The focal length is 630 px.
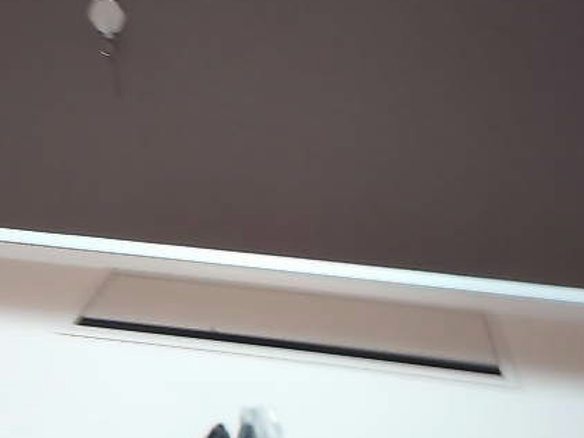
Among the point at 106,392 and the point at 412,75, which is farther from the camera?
the point at 412,75

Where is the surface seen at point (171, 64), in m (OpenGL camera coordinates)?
(-0.111, 0.143, -0.581)

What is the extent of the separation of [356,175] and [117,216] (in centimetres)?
25.1

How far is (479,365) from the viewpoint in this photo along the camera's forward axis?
1.784 ft

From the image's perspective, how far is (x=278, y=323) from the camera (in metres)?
0.58

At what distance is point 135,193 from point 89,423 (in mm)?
252

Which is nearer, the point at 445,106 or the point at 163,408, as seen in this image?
the point at 163,408

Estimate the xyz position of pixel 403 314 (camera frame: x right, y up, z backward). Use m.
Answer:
(0.107, -0.092, -0.609)

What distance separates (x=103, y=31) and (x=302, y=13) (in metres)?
0.18

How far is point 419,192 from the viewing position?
1.981 feet

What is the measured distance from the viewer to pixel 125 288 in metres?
0.62

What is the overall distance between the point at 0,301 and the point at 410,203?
39.4cm

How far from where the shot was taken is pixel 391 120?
57.7cm

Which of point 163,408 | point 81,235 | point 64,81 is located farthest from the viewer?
point 81,235

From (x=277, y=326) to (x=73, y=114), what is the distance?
0.28 m

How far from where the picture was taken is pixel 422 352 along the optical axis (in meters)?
0.56

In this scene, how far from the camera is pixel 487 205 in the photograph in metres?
0.60

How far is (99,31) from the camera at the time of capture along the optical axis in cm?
57.6

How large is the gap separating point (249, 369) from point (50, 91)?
0.33 meters

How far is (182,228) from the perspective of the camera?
653mm

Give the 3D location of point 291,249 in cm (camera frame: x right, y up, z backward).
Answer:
(-0.1, -3.1, -64.8)

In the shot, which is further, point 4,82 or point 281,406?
point 4,82

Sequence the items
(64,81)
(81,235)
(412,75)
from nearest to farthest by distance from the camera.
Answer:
(412,75) → (64,81) → (81,235)
